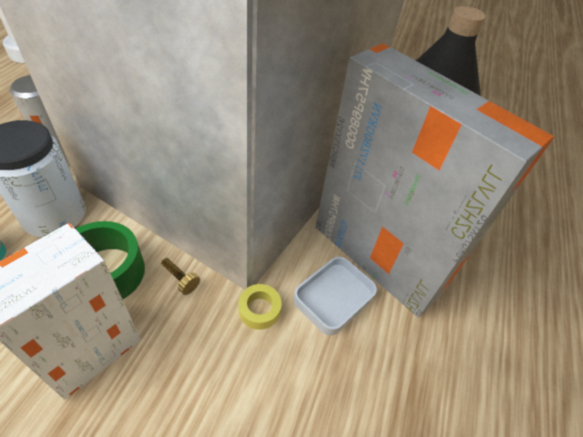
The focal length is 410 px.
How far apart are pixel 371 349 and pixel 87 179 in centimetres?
45.3

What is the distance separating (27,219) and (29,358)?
23.7 centimetres

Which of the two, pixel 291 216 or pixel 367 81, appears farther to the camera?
pixel 291 216

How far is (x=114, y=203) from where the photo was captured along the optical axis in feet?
1.953

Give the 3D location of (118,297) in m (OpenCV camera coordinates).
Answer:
(-0.168, 0.077, 0.403)

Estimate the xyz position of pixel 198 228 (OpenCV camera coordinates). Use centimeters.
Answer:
(-11.3, 1.2, 49.9)

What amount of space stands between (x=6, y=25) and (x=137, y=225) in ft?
1.722

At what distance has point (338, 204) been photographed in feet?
1.779

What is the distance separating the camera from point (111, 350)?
0.448 m

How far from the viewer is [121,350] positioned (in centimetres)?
46.4

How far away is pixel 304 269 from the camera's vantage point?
1.859ft

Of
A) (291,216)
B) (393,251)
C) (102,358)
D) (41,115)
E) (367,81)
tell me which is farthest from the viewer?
(41,115)

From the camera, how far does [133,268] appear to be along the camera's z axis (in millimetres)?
502

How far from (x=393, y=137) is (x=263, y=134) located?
0.139m

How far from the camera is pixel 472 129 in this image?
34.8 centimetres

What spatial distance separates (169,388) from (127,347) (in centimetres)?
6.8

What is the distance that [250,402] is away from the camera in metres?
0.450

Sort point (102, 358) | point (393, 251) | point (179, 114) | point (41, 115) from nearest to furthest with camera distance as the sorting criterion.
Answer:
point (179, 114) → point (102, 358) → point (393, 251) → point (41, 115)

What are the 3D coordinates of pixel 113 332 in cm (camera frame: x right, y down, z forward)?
(-18.6, 11.9, 43.1)

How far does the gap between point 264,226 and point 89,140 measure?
0.804 feet

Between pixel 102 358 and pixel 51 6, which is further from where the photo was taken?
pixel 102 358

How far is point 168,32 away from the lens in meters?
0.317

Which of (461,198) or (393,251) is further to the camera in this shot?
(393,251)
